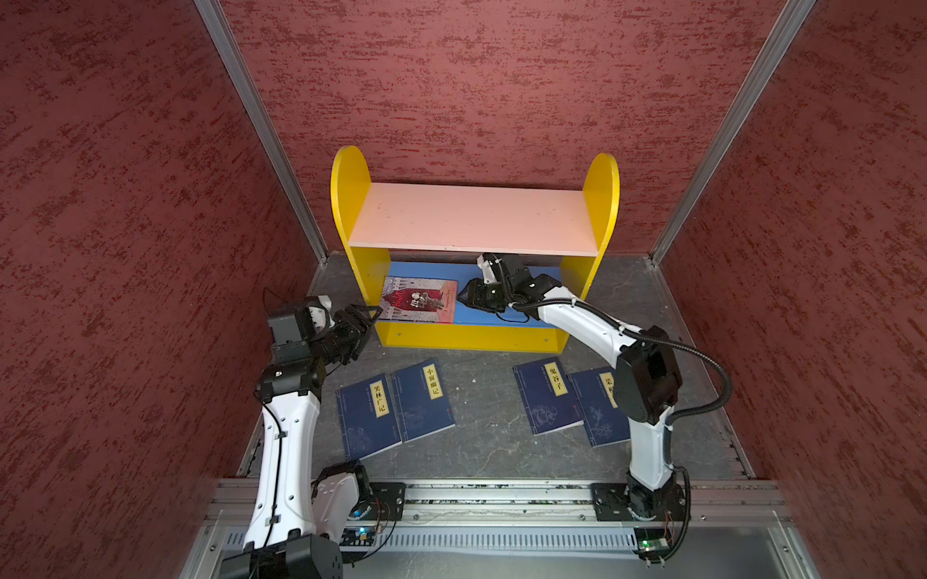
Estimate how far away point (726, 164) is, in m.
0.939
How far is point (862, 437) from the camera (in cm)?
60.9
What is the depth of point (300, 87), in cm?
84.2
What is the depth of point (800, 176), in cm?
72.5
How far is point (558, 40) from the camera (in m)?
0.758
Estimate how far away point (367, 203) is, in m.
0.764
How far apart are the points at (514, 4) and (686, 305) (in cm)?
95.7
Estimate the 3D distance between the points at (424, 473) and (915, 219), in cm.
98.7
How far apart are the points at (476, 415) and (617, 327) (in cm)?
47.4
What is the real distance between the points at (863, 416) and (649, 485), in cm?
38.5
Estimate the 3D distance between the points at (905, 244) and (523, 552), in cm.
85.1
